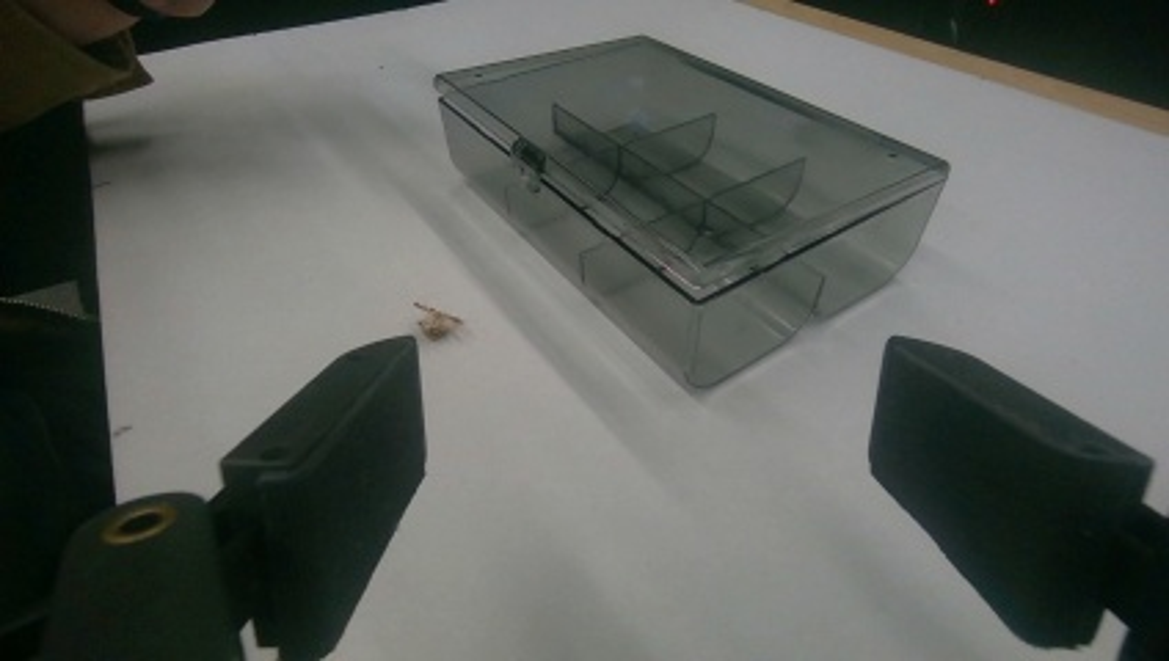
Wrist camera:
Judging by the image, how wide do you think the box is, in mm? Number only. 197
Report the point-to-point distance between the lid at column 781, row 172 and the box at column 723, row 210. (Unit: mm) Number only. 45
